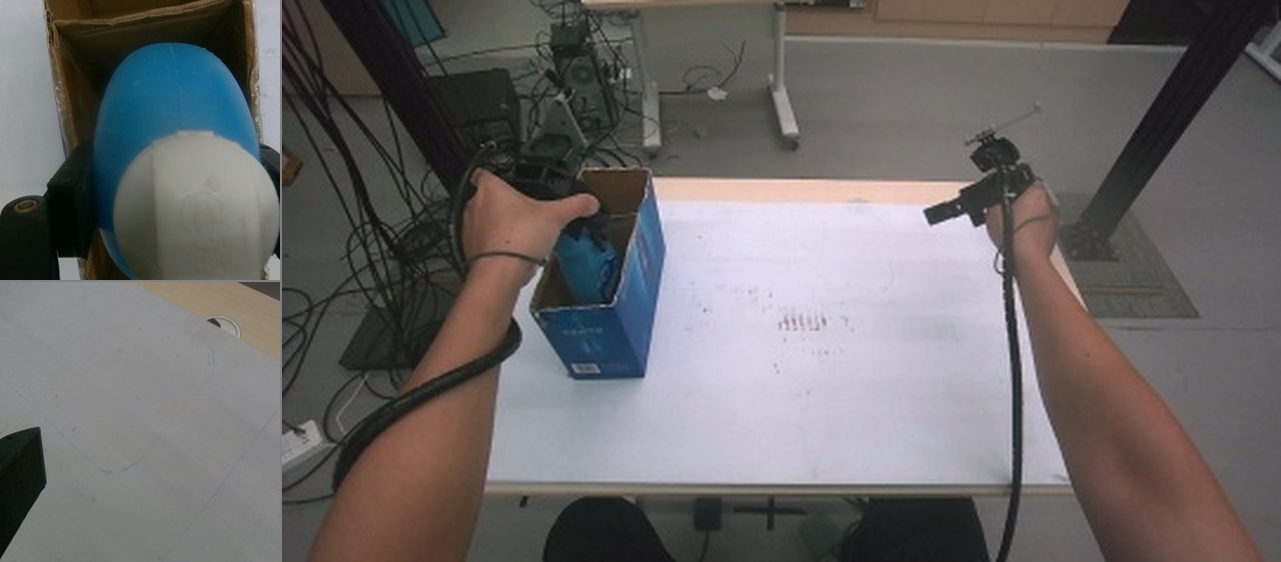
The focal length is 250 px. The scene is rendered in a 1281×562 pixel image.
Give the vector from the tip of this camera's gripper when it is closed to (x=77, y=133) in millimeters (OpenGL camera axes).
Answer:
(-45, 11, -22)

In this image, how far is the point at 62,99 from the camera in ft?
0.42

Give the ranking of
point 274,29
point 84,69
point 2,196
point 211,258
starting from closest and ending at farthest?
1. point 211,258
2. point 84,69
3. point 274,29
4. point 2,196

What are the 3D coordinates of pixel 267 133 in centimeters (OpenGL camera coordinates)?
(14.7, 0.7, -28.7)

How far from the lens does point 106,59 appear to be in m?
0.18

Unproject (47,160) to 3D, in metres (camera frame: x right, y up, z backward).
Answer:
(-0.108, -0.024, -0.297)

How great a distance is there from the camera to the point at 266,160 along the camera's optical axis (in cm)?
8.8

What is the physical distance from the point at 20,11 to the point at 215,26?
241 millimetres

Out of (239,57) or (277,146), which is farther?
(277,146)

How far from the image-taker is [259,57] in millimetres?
282

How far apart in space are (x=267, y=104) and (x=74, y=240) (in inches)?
10.89

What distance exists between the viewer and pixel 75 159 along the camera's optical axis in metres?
0.09

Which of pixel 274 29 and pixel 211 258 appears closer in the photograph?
pixel 211 258

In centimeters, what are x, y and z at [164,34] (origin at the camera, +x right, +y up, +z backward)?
(1.4, 6.3, -15.1)

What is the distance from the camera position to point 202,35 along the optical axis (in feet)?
0.53

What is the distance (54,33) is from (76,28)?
0.038 ft

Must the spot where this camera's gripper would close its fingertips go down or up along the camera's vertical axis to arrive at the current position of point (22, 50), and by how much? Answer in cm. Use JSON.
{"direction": "up", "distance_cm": 10.9}

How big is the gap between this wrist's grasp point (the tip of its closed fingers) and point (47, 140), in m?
0.22

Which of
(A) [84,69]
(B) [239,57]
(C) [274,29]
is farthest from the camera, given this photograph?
(C) [274,29]

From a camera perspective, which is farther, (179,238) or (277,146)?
(277,146)

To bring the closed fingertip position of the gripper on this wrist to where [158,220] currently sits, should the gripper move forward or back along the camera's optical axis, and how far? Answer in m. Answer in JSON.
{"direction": "back", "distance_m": 0.060}

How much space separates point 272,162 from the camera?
8.6 centimetres

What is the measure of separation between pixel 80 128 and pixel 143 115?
0.08m

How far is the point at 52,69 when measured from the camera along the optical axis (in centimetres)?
12.5

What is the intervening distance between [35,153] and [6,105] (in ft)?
0.21

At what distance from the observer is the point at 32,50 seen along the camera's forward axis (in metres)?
0.29

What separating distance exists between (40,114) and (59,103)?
18.3cm
